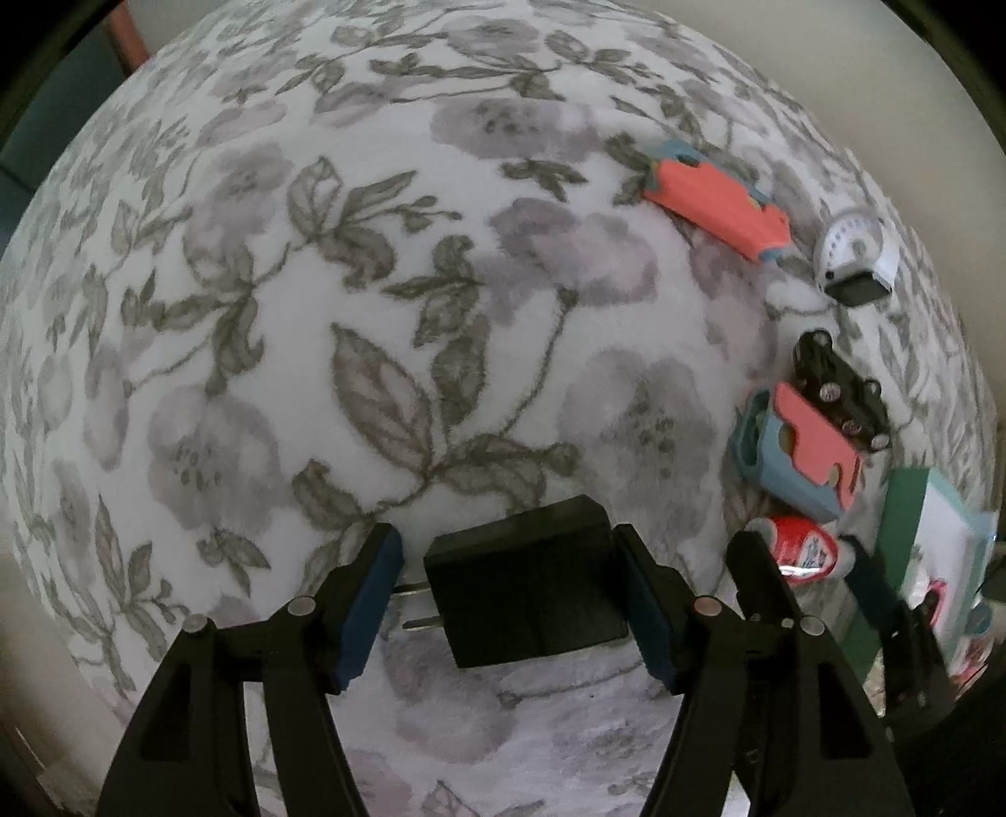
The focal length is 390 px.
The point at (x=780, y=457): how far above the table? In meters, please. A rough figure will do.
0.02 metres.
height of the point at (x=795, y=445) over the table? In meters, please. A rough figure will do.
0.02 metres.
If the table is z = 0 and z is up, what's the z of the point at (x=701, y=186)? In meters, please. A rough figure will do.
0.02 metres.
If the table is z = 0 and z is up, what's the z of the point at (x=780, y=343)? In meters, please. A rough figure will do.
0.00 metres.
